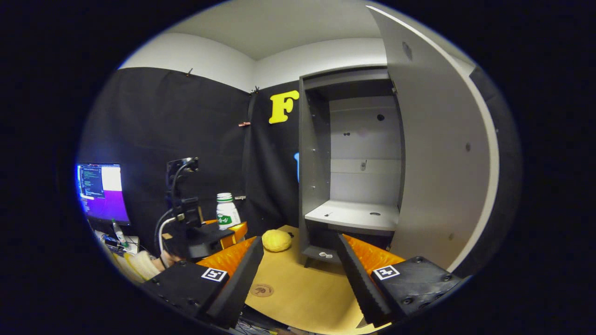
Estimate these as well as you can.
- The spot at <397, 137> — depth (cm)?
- 51.1 centimeters
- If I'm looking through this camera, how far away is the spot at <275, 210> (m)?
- 0.991 meters
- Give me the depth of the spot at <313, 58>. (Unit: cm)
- 97.0 centimeters
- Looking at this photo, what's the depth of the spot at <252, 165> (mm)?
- 1049 millimeters
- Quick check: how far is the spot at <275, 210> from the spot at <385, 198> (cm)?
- 71.4 centimeters
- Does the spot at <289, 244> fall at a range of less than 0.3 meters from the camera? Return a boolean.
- False
